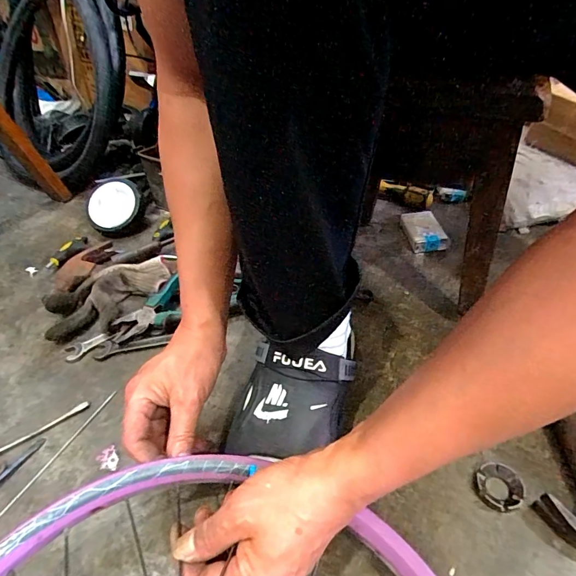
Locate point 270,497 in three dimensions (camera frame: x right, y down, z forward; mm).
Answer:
(-12, 137, 261)

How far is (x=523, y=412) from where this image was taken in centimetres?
21.5

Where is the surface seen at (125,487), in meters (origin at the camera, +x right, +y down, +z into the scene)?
(-0.132, 0.162, 0.323)

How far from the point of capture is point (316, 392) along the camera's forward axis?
370 millimetres

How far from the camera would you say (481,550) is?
33.8 cm

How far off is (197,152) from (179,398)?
0.728ft

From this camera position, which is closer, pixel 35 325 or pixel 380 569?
pixel 380 569

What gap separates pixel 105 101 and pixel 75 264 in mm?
341

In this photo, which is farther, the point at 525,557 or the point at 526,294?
the point at 525,557

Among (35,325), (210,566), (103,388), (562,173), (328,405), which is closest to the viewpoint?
(210,566)

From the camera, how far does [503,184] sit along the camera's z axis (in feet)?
1.351

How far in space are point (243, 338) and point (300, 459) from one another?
0.900 ft

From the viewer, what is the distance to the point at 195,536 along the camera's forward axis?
281 millimetres

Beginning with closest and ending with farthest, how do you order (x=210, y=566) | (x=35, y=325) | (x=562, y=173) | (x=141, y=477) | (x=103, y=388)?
(x=210, y=566) → (x=141, y=477) → (x=103, y=388) → (x=35, y=325) → (x=562, y=173)

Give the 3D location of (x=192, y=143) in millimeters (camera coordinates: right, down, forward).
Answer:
(-87, -131, 361)

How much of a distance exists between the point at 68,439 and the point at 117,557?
5.76 inches

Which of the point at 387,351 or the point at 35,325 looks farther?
the point at 35,325

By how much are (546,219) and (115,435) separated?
2.334 feet

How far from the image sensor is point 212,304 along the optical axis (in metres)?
0.384

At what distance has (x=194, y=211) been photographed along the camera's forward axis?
1.231 ft

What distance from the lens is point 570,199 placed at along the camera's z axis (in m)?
0.639

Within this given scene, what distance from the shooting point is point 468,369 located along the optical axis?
8.97 inches

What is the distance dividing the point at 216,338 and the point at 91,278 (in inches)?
12.49
